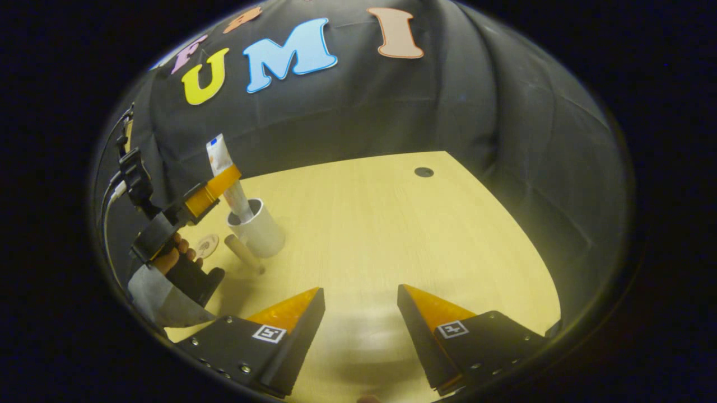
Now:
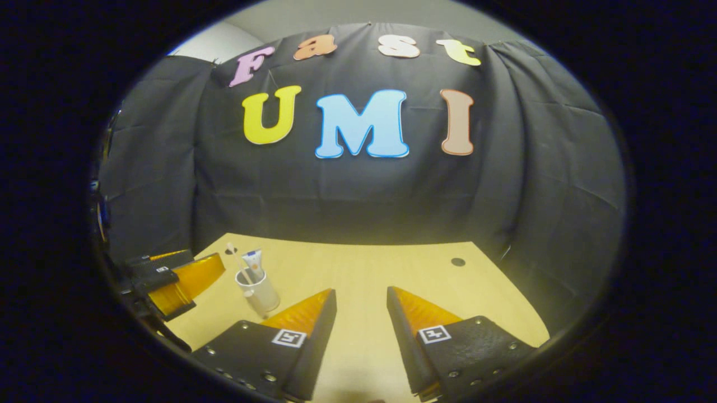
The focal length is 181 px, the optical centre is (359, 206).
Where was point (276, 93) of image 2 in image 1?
[208, 60]
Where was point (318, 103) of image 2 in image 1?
[244, 52]
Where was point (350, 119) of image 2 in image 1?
[274, 52]
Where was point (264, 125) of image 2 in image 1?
[201, 87]
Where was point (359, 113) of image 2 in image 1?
[282, 45]
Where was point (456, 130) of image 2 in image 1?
[394, 37]
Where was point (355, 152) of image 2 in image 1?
[282, 76]
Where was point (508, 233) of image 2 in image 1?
[491, 143]
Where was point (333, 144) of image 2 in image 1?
[261, 77]
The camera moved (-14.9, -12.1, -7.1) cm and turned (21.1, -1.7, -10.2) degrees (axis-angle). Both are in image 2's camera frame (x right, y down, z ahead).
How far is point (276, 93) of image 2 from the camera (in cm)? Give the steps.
In image 1: (208, 60)
Lens distortion: too large to triangulate
Depth by eye ≈ 59.2 cm
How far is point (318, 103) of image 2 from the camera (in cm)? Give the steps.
In image 1: (244, 52)
Lens distortion: too large to triangulate
Depth by eye ≈ 59.8 cm
